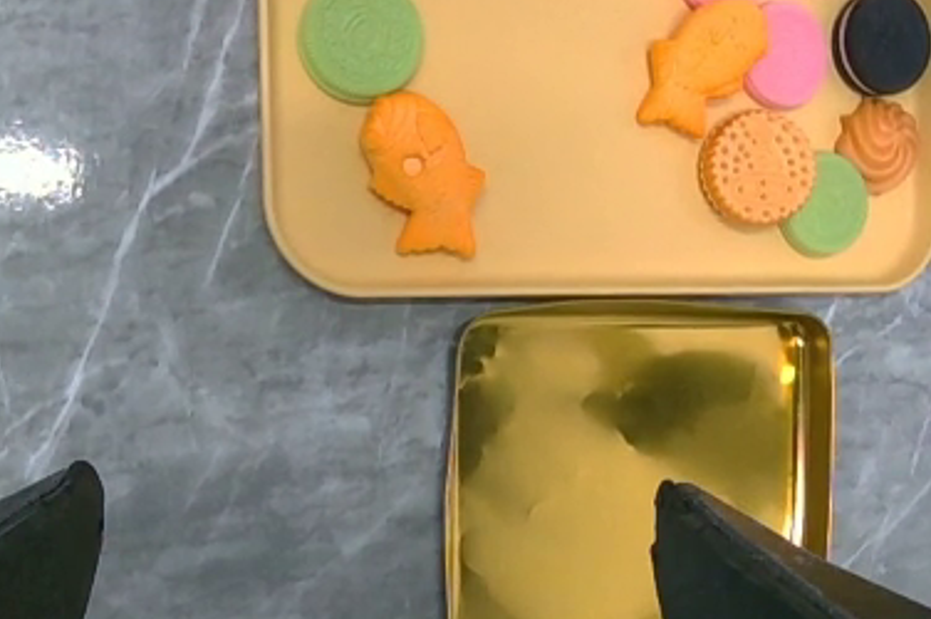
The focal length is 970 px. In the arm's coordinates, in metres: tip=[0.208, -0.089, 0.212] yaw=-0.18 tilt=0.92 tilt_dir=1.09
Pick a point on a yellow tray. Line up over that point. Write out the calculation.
Yellow tray: at (543, 152)
Going straight down, the gripper lands at: (187, 418)
Error right in the picture ~ 0.134 m
Error up in the picture ~ 0.102 m
Picture right, in the arm's axes = (cos(yaw), sin(yaw)) = (cos(-0.18), sin(-0.18)) = (0.984, -0.179)
Picture up, in the arm's axes = (-sin(yaw), cos(yaw)) = (0.179, 0.984)
Move = error right * picture right + error up * picture up = 0.134 * (0.984, -0.179) + 0.102 * (0.179, 0.984) = (0.150, 0.076) m
Goal = tip + move = (0.208, -0.089) + (0.150, 0.076) = (0.358, -0.013) m
Length of the move = sqrt(0.150**2 + 0.076**2) = 0.168 m
Lined up to begin with (within 0.02 m)? 0.168 >= 0.02, so no
